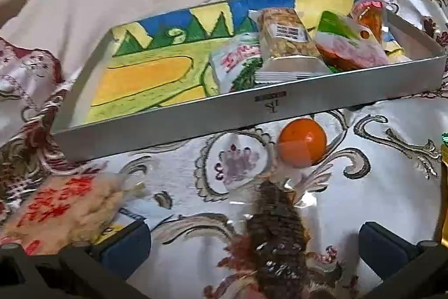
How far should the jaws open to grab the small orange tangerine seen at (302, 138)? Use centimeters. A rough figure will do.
3 centimeters
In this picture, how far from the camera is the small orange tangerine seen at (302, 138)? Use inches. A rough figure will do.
9 inches
